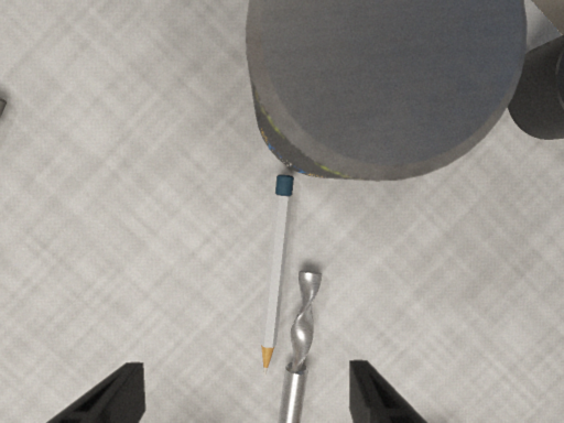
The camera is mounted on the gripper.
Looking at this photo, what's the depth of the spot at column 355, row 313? 21.7 cm
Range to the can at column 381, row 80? 9.8 cm
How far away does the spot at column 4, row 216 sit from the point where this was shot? 20.4 cm
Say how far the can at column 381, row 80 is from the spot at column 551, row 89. 12.8 cm
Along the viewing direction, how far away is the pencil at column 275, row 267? 20.4 cm
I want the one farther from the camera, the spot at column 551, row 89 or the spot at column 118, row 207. the spot at column 118, row 207
